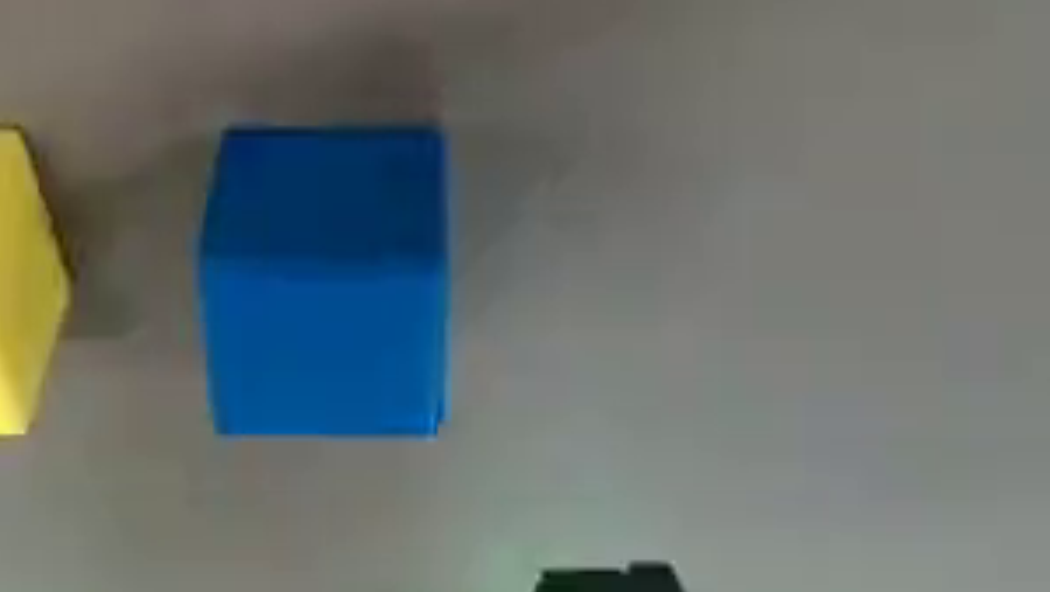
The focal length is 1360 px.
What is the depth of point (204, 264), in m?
0.261
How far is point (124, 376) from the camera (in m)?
0.344
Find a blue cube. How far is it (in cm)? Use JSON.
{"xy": [330, 222], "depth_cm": 26.7}
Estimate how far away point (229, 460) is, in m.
0.359
